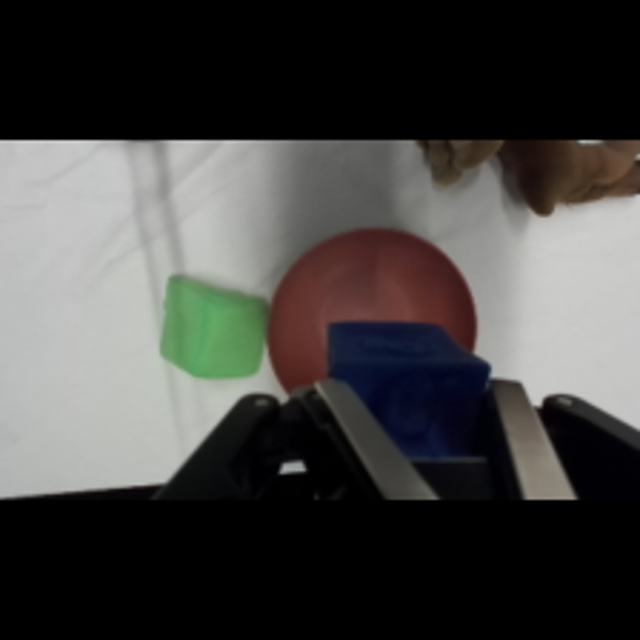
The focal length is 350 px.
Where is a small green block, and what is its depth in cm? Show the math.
Location: (207, 332)
Edges: (200, 376), (221, 293)
Size in the image = √((221 - 200)² + (376 - 293)²) = 86 px
Physical size ≈ 7.8 cm
Distance = focal length × physical size / size in the image = 350 × 7.8 / 86 = 31.7 cm
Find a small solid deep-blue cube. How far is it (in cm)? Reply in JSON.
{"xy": [424, 387], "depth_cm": 11.8}
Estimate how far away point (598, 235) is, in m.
0.33
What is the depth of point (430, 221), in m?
0.33
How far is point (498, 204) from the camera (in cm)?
32.6
